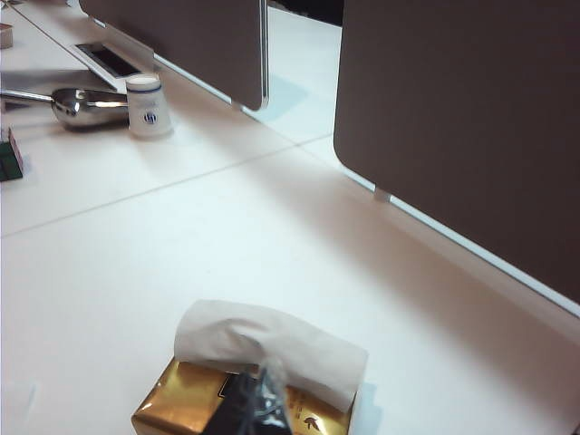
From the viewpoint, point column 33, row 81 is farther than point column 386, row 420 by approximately 61.4 centimetres.
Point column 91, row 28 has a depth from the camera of 136.1 centimetres.
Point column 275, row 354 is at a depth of 25.6 centimetres.
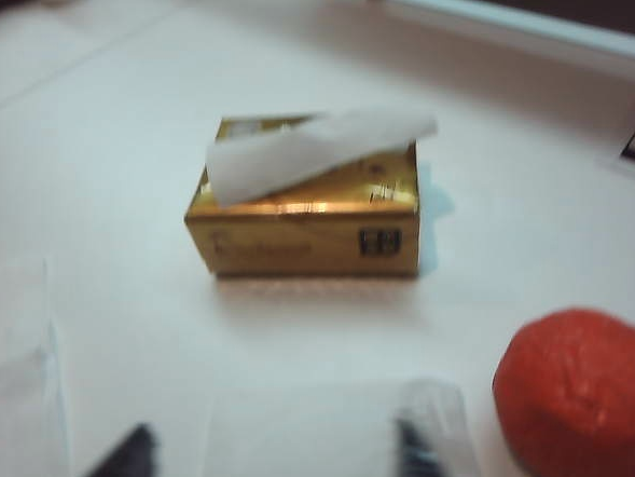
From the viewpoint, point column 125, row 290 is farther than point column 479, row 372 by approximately 6.5 centimetres.
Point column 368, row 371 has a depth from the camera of 26.6 centimetres.
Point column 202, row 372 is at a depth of 27.8 centimetres.
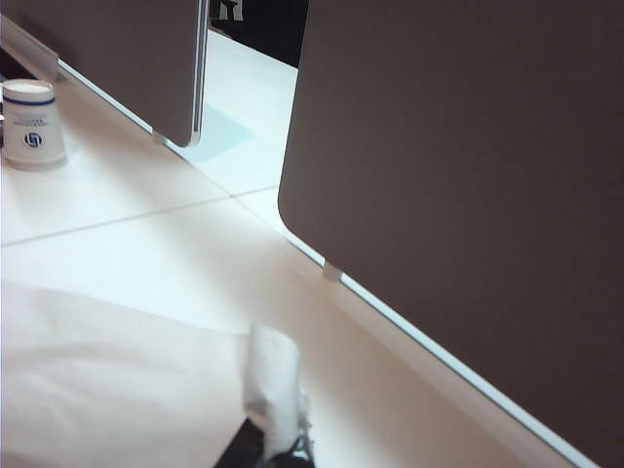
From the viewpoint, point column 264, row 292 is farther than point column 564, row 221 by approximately 15.5 centimetres.
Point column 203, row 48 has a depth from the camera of 58.9 centimetres.
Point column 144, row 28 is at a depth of 65.6 centimetres.
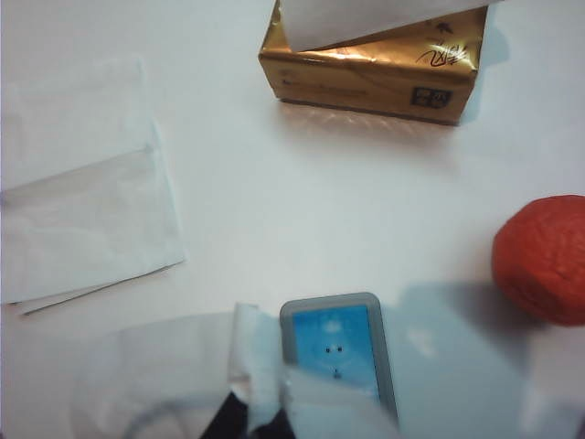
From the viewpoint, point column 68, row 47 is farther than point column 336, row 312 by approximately 9.1 centimetres.
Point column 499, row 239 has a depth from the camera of 23.5 centimetres.
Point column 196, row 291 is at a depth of 29.6 centimetres.
